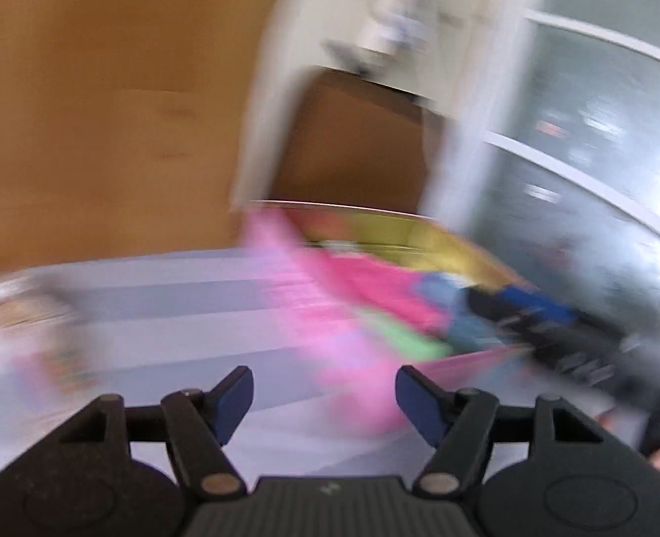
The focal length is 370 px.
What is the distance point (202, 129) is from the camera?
0.426m

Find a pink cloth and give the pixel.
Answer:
[316,314]

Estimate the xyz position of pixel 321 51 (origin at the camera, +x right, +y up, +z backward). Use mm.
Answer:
(-12, 307, -460)

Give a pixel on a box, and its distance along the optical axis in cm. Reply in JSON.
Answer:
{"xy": [425, 232], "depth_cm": 55.4}

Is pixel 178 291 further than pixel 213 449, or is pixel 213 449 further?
pixel 178 291

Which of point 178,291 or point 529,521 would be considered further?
point 178,291

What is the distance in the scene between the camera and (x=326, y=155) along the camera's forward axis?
535 mm

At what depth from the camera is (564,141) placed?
477mm

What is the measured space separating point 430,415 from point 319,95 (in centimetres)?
47.0

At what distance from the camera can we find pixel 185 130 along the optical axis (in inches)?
16.31

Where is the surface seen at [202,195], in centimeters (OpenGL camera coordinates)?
(-17.2, 10.0, -47.3)

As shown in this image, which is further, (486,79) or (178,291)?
(486,79)

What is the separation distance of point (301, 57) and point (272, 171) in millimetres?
169

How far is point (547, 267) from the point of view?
20.61 inches

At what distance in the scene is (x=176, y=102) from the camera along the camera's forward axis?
15.25 inches

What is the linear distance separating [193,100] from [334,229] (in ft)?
0.883

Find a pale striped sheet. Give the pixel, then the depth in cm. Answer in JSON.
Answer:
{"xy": [182, 304], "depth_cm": 33.1}

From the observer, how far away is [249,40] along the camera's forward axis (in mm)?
393

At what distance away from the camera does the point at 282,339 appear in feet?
1.062

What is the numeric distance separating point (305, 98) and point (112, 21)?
27.7cm
